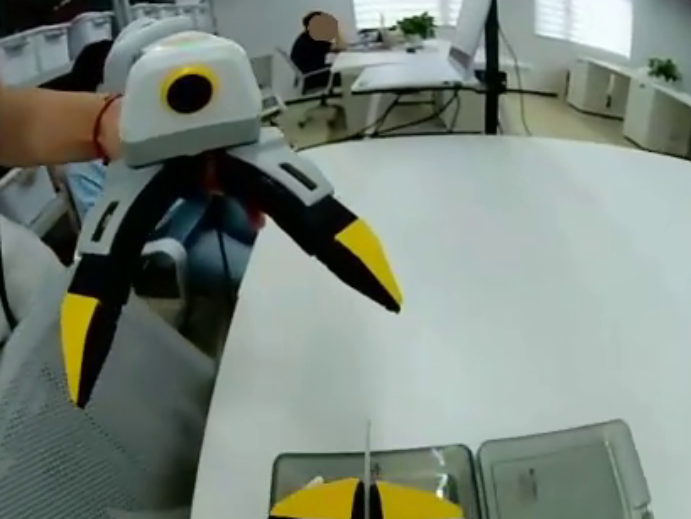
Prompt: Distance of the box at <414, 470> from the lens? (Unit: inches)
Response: The box at <414, 470> sits about 7.1 in away.

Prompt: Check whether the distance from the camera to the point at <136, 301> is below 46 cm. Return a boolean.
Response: True

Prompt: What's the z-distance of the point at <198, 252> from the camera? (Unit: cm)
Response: Around 92.0 cm.

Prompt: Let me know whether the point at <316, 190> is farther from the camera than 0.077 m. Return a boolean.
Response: True

